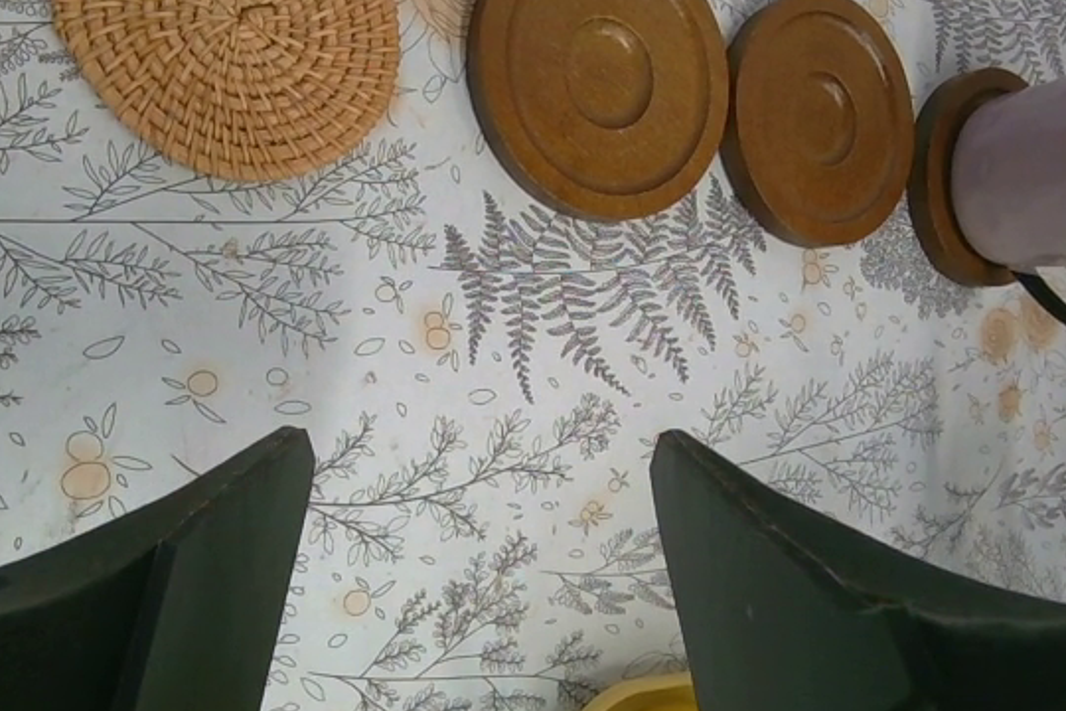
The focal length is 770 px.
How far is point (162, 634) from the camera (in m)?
0.084
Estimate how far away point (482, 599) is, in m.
0.279
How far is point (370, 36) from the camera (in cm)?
24.6
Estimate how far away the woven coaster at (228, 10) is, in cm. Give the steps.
Physical span ≈ 9.8 cm
Edge pixels: (56, 22), (395, 22)
Span in the image = 395 - 56 = 339 px
Distance = focal length × physical span / span in the image = 770 × 9.8 / 339 = 22.3 cm
